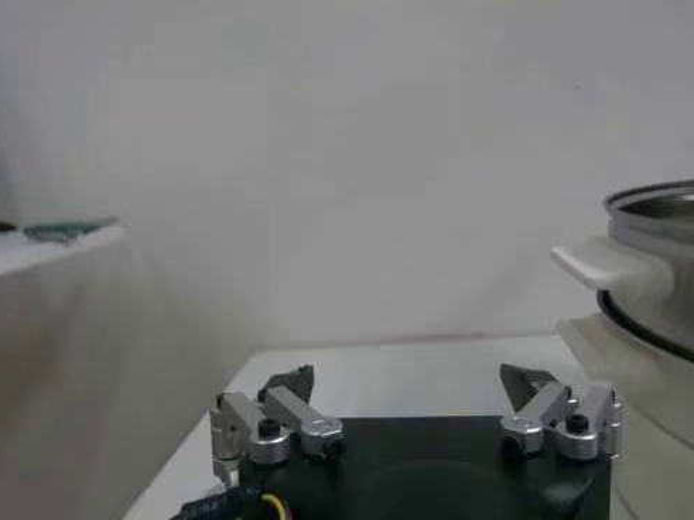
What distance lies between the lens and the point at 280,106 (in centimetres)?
60.8

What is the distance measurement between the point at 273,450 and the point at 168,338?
0.624 m

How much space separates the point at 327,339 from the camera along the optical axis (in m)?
0.684

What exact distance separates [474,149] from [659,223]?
0.367 meters

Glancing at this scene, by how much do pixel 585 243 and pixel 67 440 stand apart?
855 millimetres

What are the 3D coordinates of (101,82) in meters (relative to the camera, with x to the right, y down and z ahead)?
(-0.323, -0.234, 0.638)

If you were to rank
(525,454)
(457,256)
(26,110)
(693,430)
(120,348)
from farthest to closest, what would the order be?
(120,348), (26,110), (457,256), (693,430), (525,454)

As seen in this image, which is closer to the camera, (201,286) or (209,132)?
(209,132)

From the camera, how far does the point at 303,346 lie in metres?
0.690

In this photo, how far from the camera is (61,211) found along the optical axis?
694mm

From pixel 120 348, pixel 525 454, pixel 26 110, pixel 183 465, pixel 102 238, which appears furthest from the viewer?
pixel 120 348

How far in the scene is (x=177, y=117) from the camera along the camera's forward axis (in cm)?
63.4

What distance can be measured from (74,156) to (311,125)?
1.108ft

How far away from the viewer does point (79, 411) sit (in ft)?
2.559

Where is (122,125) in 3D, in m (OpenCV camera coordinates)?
(-0.300, -0.181, 0.648)

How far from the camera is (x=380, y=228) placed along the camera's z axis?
24.80 inches

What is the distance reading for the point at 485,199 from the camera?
1.960 feet

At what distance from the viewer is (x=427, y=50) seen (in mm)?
562

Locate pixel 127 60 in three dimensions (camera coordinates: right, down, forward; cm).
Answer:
(-28.2, -25.9, 62.4)

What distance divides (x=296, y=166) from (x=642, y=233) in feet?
1.492

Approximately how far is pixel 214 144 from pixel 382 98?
23.2cm

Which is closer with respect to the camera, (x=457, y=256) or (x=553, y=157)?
(x=553, y=157)
